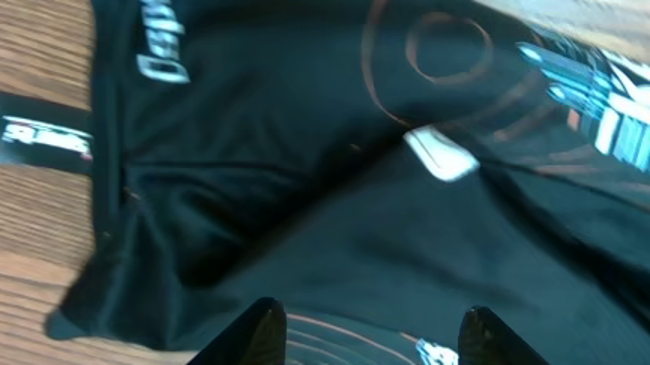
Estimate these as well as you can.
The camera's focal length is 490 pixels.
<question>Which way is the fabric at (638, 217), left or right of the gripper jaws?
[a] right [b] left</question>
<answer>[a] right</answer>
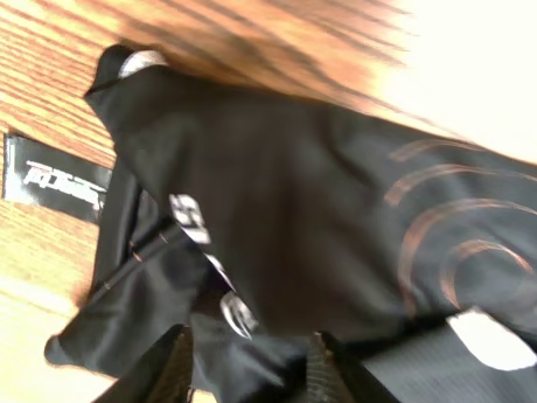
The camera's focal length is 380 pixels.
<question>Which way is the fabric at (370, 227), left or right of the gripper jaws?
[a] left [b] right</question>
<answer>[b] right</answer>
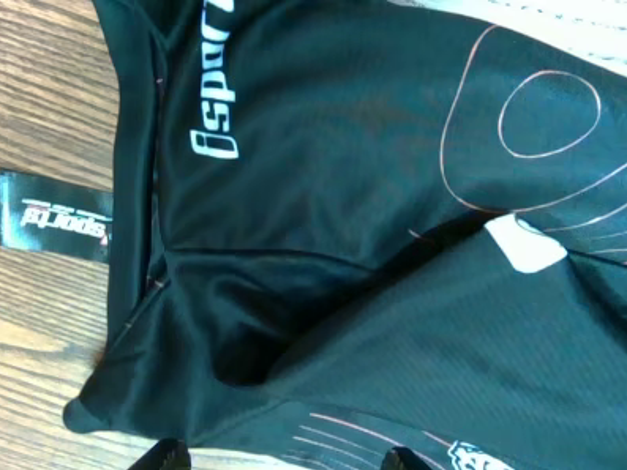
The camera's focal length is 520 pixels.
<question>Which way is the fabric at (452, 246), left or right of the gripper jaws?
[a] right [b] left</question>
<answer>[a] right</answer>
